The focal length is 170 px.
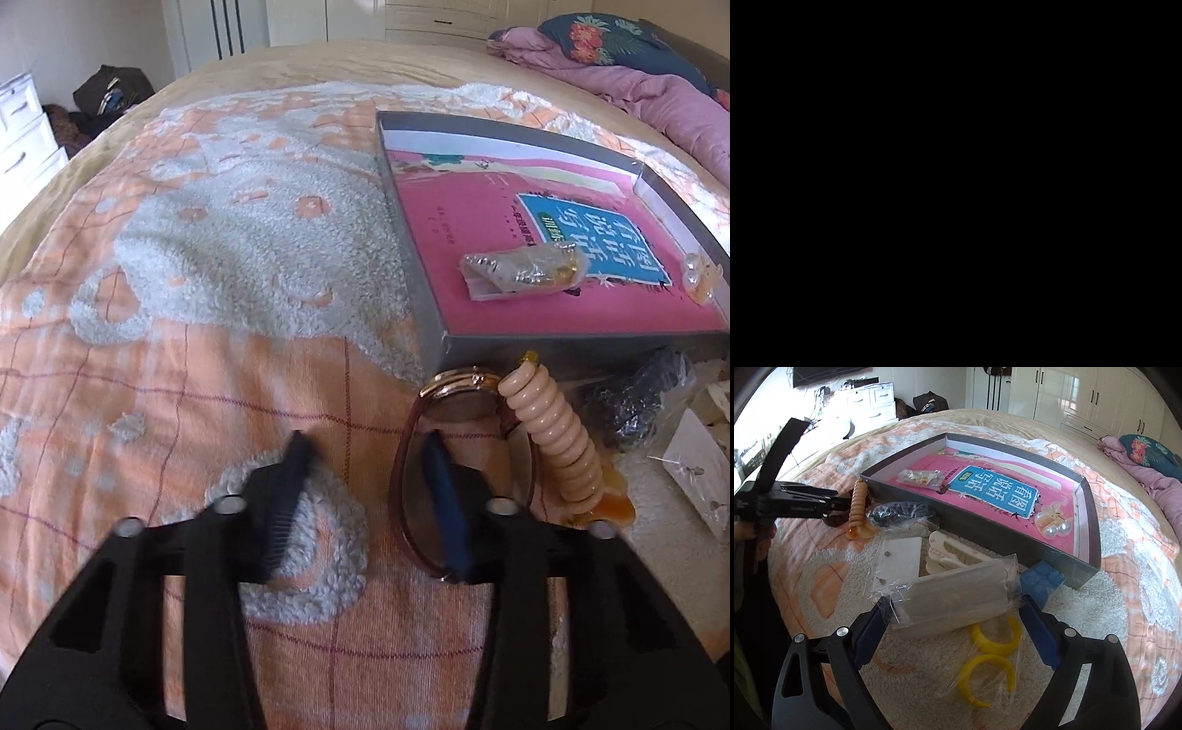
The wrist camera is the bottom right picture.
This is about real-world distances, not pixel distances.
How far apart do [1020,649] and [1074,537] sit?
16.3 centimetres

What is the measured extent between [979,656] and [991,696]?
3.4 centimetres

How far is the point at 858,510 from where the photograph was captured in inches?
6.66

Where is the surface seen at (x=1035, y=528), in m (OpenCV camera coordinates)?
(0.094, -0.027, 0.189)

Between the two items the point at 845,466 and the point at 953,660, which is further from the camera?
the point at 845,466

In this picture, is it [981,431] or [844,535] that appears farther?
[981,431]

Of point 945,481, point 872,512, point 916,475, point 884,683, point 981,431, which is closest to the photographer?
point 884,683

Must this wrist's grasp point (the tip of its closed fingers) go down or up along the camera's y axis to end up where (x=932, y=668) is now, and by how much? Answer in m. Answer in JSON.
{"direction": "down", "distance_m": 0.043}

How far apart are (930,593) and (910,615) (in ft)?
0.07

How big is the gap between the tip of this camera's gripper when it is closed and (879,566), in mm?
72

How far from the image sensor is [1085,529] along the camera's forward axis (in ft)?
0.58

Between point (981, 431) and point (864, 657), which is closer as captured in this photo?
point (864, 657)

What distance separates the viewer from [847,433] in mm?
894

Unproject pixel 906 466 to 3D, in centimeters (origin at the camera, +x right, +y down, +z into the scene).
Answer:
(-8.8, -14.9, 27.1)

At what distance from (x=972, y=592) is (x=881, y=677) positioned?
9.0 cm

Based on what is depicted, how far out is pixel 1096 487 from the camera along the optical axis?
26.4 cm

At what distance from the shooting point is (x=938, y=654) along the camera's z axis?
10.2cm

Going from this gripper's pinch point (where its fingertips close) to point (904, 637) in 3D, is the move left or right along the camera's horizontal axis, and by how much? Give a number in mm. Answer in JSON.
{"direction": "left", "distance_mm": 38}

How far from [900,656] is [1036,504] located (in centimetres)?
23.8

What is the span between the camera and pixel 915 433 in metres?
0.44

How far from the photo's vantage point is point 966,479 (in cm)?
24.3

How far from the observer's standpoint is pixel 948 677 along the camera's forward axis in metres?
0.09

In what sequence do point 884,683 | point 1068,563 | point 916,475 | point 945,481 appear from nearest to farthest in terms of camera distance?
point 884,683 < point 1068,563 < point 916,475 < point 945,481

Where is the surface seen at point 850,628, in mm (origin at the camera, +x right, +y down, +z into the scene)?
(-55, 40, 70)

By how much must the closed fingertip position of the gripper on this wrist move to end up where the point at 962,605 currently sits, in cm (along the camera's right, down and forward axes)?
(0.2, -0.4, -3.0)

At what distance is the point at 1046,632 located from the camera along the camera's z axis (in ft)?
0.23

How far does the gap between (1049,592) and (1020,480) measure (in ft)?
0.69
